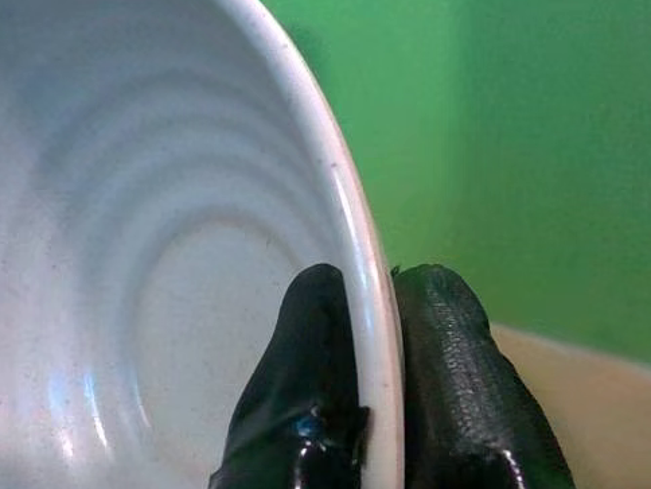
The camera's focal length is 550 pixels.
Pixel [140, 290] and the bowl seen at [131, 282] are 0.4 cm apart.
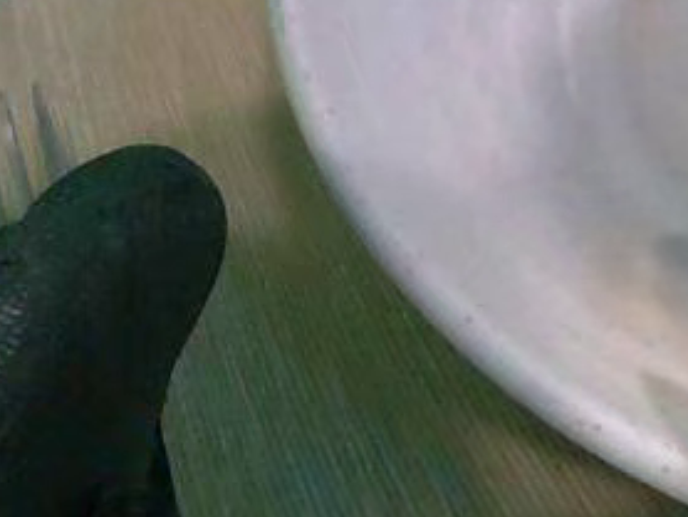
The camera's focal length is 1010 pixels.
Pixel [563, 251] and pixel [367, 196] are 3.9 cm apart.
